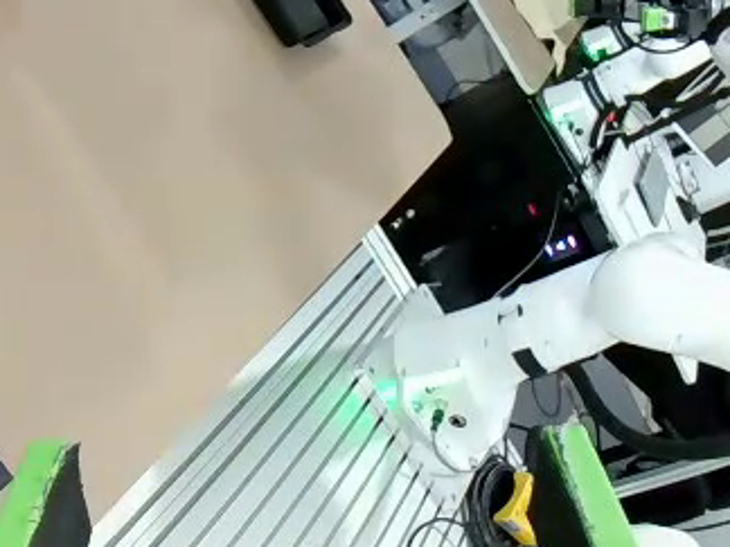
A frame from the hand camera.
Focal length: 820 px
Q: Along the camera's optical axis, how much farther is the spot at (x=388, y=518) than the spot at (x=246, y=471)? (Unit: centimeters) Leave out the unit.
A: 15.1
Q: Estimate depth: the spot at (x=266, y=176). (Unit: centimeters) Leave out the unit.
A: 75.6
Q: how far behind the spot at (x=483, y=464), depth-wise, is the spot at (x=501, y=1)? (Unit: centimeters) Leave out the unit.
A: 88.4
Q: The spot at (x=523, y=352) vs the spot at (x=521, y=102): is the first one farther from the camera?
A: no
